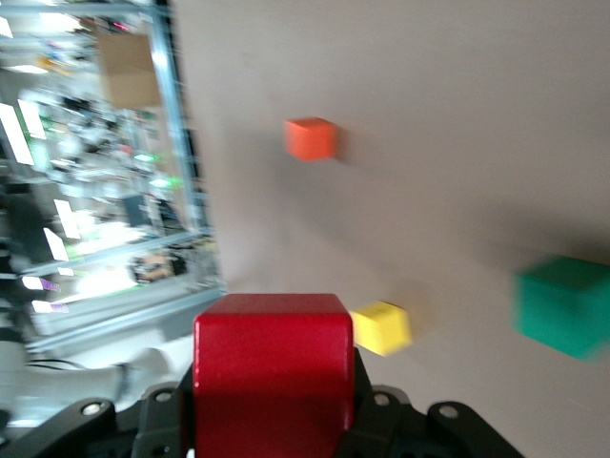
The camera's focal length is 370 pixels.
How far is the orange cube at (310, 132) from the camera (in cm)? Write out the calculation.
True size: about 6.3 cm
Endpoints: (310, 117), (310, 160)
Apparent size = 160 - 117 = 43 px
Depth = focal length * true size / apparent size = 370 * 6.3 / 43 = 54.2 cm
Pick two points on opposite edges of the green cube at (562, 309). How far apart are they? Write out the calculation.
True size: about 6.9 cm
Endpoints: (562, 258), (562, 351)
Apparent size = 351 - 258 = 93 px
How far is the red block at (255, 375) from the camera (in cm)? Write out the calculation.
True size: about 5.2 cm
Endpoints: (193, 375), (353, 375)
Apparent size = 353 - 193 = 160 px
Depth = focal length * true size / apparent size = 370 * 5.2 / 160 = 12.0 cm
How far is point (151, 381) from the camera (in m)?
0.886
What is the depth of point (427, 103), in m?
0.361
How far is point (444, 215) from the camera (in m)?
0.376
